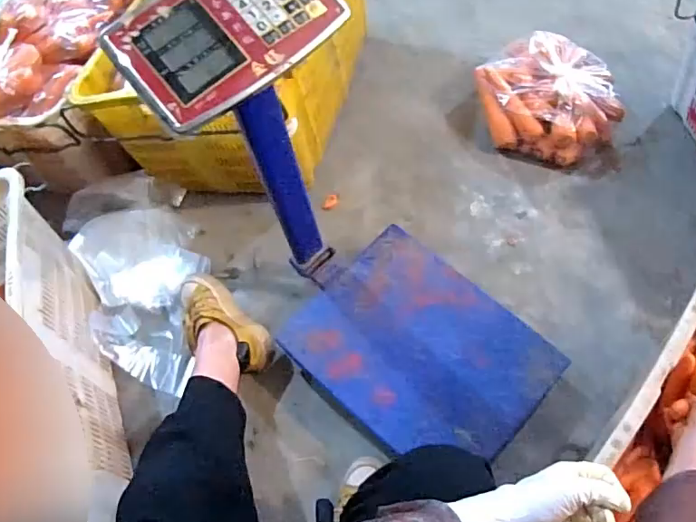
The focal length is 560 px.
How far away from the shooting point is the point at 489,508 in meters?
0.387

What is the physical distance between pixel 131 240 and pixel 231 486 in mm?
594

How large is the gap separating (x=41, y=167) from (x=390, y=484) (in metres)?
1.163

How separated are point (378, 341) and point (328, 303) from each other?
11.7cm

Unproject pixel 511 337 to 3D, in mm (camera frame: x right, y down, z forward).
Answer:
(260, 120, 855)

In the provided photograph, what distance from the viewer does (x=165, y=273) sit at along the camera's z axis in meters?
1.050

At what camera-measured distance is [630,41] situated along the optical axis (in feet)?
4.287

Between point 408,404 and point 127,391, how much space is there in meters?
0.528

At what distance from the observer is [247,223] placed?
119.5 cm

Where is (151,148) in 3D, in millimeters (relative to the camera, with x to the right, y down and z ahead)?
(-380, -223, 1028)

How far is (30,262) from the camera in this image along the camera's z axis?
822 mm

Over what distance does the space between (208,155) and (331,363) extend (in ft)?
1.492

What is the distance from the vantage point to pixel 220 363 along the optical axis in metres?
0.870

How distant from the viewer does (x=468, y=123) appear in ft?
3.917

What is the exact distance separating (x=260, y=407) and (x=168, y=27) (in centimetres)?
64.6

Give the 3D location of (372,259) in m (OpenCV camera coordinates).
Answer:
(0.041, -0.002, 0.951)

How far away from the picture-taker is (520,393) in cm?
83.2

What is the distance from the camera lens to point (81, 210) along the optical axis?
113.2 centimetres
